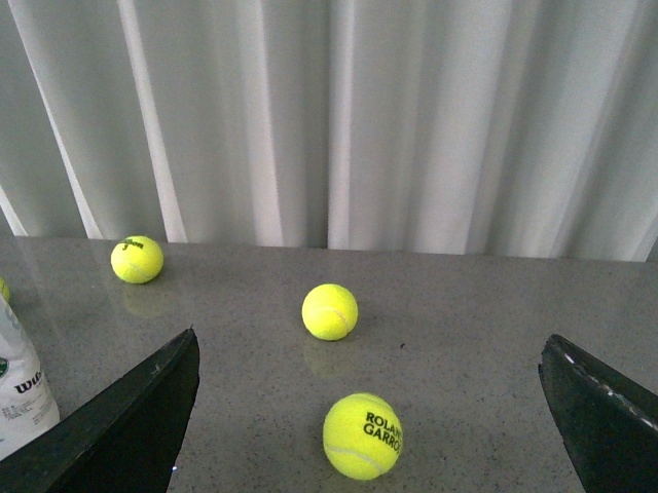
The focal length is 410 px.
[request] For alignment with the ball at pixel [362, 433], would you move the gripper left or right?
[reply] right
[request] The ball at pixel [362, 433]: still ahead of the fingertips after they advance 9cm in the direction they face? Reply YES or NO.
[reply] YES
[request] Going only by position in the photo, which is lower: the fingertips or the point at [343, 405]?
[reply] the point at [343, 405]
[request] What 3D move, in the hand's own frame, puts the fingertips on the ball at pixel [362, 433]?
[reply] 1.8cm to the right, then 21.5cm down, then 13.0cm forward
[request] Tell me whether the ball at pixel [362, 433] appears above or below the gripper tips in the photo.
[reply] below
